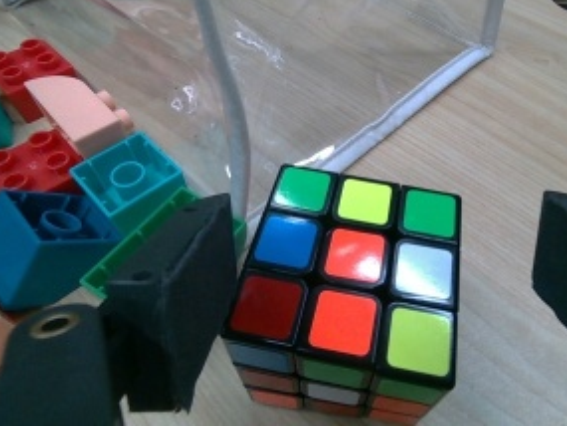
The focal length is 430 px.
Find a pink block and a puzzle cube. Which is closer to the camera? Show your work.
Pink block: at (94, 124), depth ~ 17.2 cm
Puzzle cube: at (349, 283), depth ~ 10.8 cm
Comparison: 10.8 < 17.2
Answer: puzzle cube
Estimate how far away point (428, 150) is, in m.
0.218
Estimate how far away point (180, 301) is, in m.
0.066
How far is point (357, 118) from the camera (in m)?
0.229
